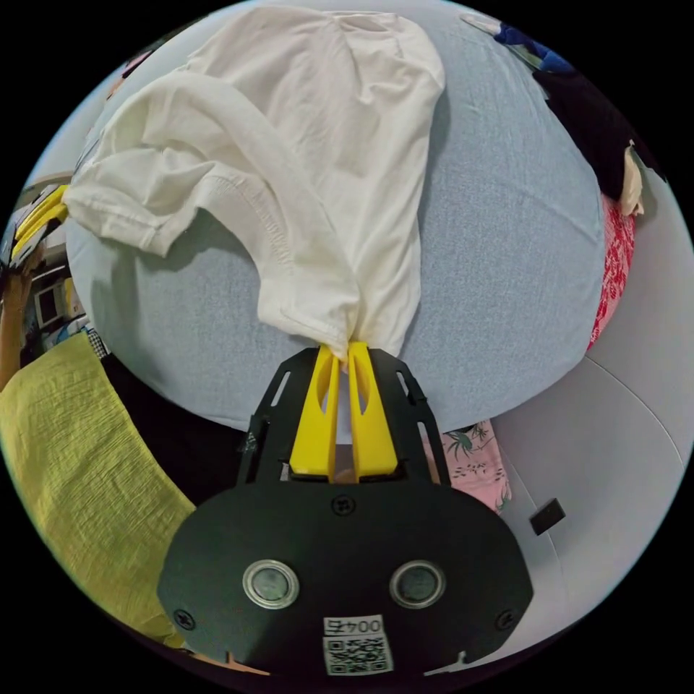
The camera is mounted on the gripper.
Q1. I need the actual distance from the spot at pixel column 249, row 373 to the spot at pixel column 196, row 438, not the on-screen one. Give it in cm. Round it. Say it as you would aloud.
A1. twenty-three centimetres

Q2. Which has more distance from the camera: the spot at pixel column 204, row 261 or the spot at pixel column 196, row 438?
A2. the spot at pixel column 196, row 438

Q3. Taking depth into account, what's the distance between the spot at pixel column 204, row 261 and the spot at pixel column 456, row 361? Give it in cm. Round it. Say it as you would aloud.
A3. fifty centimetres

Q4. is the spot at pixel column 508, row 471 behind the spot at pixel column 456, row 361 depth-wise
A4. yes

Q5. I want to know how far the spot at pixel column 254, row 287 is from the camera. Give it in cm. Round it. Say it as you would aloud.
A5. thirty-one centimetres

